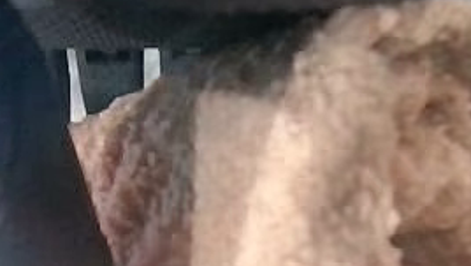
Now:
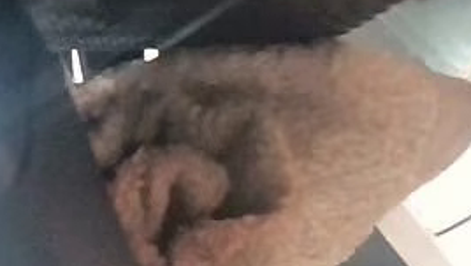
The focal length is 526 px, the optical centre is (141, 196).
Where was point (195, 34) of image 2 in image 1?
on the gripper
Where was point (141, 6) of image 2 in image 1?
on the gripper
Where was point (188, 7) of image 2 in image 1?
on the gripper
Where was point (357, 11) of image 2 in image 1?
on the gripper
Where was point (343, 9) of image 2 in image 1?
on the gripper
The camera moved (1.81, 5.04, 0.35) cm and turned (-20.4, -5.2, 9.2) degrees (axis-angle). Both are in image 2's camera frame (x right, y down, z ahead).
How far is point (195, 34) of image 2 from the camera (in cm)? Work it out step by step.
Same point in image 1: it moves with the camera, so can't triangulate
Depth ≈ 7.0 cm
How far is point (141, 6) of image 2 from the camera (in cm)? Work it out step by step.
Same point in image 1: it moves with the camera, so can't triangulate
Depth ≈ 6.1 cm
